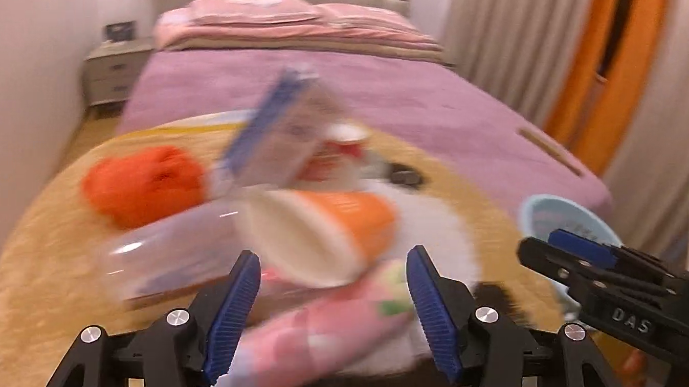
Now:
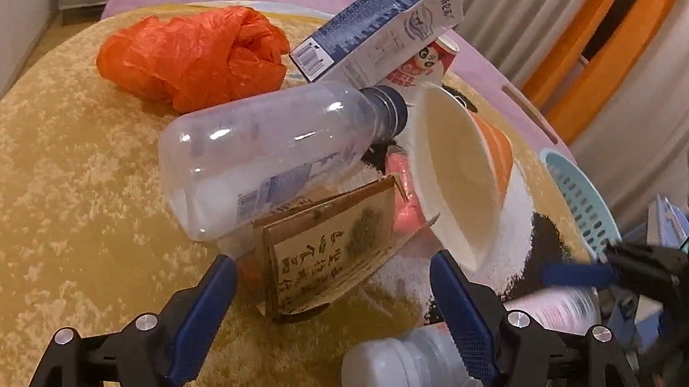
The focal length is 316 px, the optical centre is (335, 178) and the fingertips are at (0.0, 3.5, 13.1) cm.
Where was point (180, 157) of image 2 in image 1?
[114, 264]
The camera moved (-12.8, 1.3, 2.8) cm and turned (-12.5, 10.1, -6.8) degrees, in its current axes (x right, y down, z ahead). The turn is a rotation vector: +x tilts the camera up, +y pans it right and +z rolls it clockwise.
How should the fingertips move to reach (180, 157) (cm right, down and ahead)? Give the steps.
In image 1: (114, 264)
Lens distortion: too large to triangulate
Depth by eye ≈ 11.1 cm
Right of the camera ≈ -6.0 cm
Down from the camera ≈ -0.8 cm
Offset = (right, down, depth) − fingertips = (-6.0, -0.8, 11.1) − (0.0, 3.5, 13.1) = (-6.0, -4.3, -2.0) cm
Between the fingers? no
